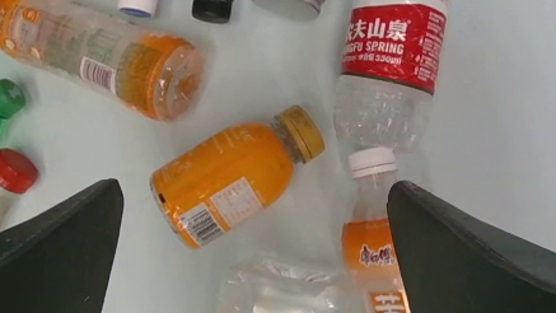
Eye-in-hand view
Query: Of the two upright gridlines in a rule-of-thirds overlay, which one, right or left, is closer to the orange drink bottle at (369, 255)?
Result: Right
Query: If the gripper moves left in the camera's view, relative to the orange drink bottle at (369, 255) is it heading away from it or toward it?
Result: Away from it
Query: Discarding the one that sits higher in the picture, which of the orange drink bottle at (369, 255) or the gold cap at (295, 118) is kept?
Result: The orange drink bottle
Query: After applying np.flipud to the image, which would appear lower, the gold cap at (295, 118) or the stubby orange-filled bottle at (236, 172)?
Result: The gold cap
